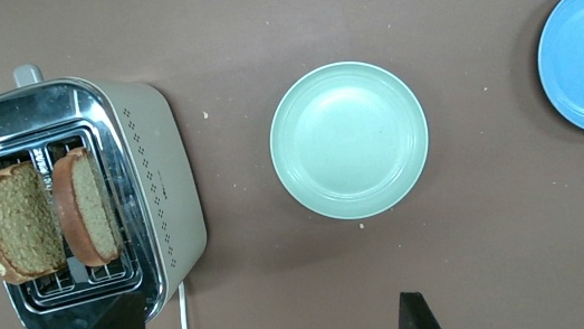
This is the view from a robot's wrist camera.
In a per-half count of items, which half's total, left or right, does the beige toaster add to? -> Left
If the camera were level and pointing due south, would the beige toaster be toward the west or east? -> East
